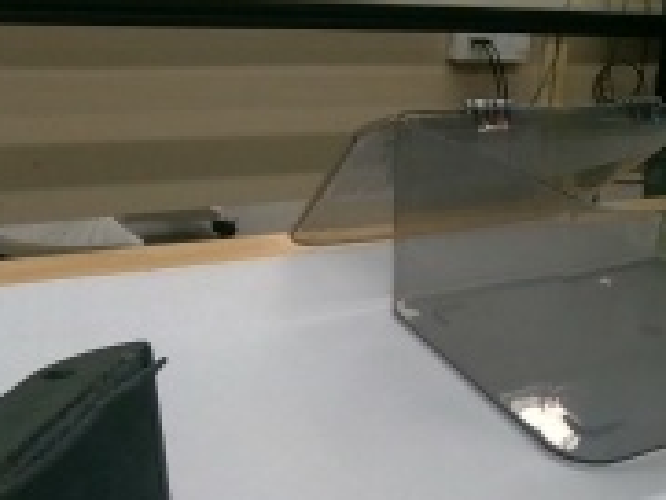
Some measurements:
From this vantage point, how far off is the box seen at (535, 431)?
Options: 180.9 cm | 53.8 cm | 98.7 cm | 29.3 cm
29.3 cm

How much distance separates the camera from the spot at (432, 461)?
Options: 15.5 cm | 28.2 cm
28.2 cm

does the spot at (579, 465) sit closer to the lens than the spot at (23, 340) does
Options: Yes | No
Yes

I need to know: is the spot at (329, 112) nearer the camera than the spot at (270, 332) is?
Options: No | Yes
No

